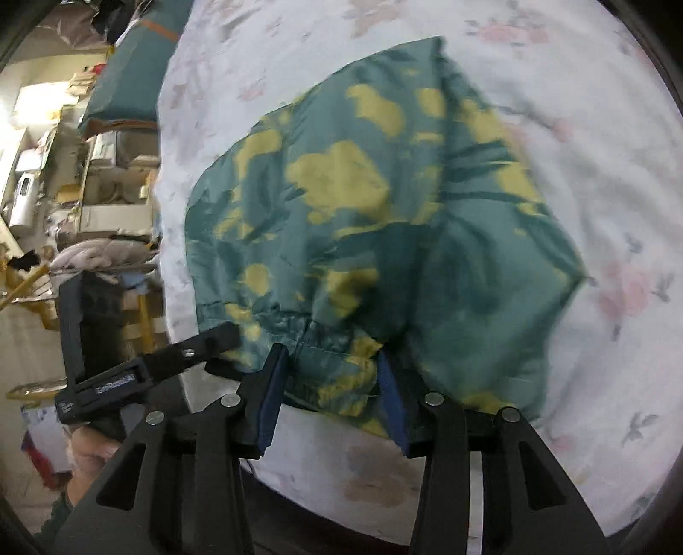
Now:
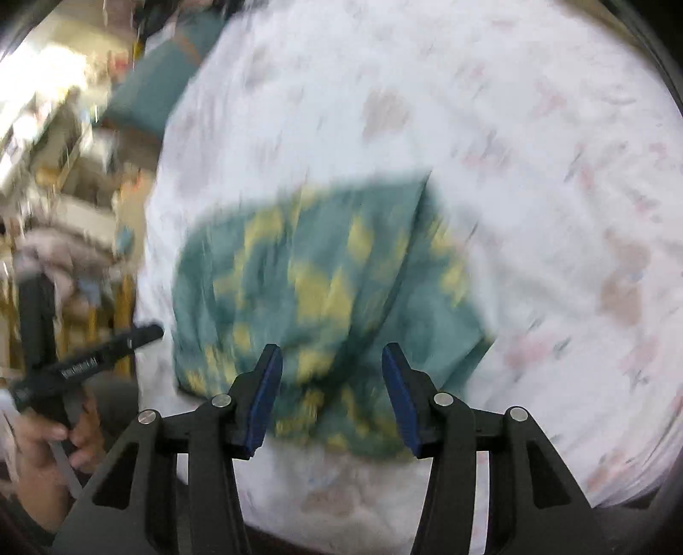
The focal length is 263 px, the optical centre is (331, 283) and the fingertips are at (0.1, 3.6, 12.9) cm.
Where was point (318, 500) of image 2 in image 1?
[365, 487]
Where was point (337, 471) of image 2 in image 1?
[381, 457]
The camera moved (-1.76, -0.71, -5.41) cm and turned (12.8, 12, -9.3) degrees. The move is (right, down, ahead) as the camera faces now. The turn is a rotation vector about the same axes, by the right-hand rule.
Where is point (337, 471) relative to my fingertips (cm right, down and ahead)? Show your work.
In image 1: (381, 457)
Lens distortion: too large to triangulate
Estimated depth: about 16.2 cm
Right of the camera: about 0.5 cm
Down from the camera: about 14.2 cm
From the fingertips = (right, down, depth) - fingertips = (0.5, 14.2, 16.2) - (0.1, 3.6, 12.9) = (0.4, 10.6, 3.3) cm
Would the fingertips close on that exact spot? no
